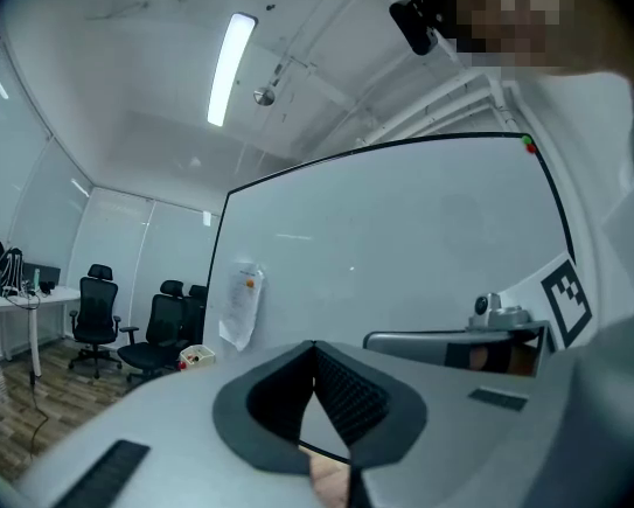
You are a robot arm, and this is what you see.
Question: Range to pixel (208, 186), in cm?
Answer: Looks like 239.3 cm.

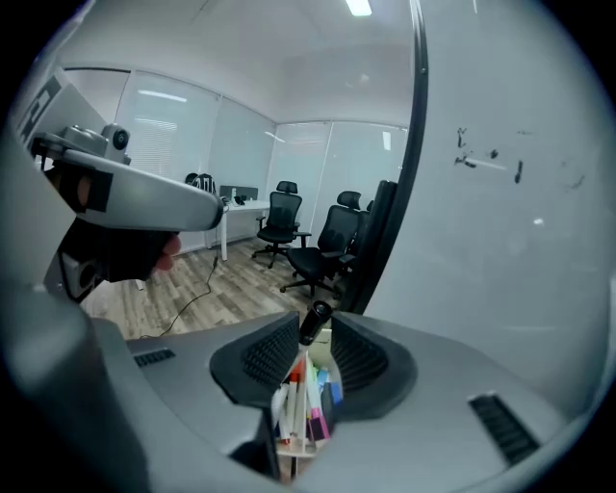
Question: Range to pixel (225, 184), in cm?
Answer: Looks like 194.1 cm.

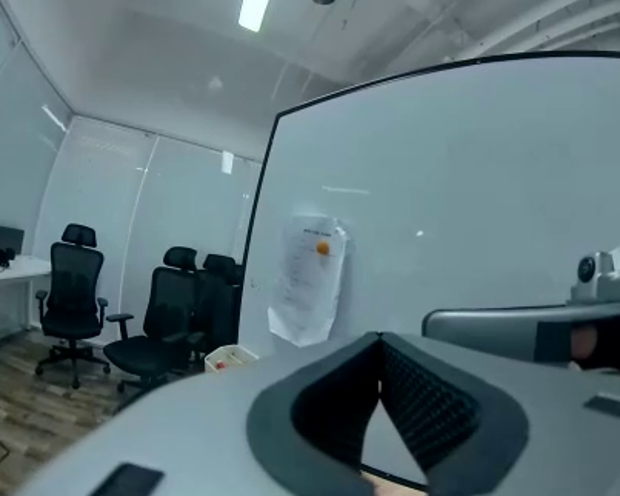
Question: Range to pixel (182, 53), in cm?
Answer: Looks like 207.9 cm.

